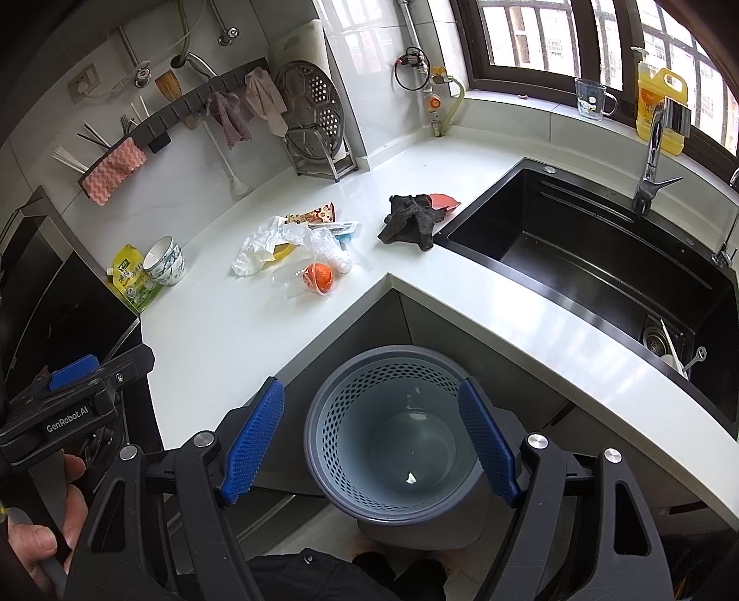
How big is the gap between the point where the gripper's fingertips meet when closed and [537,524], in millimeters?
94

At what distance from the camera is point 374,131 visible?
66.2 cm

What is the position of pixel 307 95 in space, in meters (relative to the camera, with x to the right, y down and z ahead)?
(-0.162, -0.559, 0.552)

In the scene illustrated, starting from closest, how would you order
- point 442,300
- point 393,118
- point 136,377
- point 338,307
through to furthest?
point 136,377, point 442,300, point 338,307, point 393,118

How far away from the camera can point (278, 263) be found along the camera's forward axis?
55.2cm

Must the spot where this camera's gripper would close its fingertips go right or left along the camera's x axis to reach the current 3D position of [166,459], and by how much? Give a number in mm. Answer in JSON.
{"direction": "left", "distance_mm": 67}

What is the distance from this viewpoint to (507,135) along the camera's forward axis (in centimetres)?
62.9

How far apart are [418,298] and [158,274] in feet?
2.154

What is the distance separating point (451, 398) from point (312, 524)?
0.896 metres

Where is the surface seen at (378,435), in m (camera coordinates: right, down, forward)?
(0.015, 0.264, 0.587)

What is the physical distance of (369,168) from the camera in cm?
70.7

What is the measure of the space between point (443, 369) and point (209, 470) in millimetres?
387

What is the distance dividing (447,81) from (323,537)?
1.614 metres

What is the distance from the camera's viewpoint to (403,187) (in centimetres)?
61.2

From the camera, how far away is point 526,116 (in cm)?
53.9

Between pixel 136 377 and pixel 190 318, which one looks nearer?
pixel 136 377

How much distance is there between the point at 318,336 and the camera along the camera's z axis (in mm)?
414

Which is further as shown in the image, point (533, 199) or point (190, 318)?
point (533, 199)

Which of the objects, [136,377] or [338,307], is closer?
[136,377]

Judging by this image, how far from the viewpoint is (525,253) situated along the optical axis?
663 mm

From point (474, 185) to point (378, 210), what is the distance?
0.223m

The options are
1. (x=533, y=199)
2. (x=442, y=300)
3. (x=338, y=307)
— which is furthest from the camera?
(x=533, y=199)

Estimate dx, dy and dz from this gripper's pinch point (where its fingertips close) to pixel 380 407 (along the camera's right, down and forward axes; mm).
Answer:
(19, 152, 431)

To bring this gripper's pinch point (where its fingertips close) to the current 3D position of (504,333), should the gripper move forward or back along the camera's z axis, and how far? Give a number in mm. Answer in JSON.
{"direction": "forward", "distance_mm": 206}

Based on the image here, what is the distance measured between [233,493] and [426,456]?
55.5 centimetres

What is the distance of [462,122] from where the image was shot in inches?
27.74

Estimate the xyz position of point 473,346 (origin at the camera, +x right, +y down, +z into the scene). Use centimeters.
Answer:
(17.1, 5.1, 45.4)
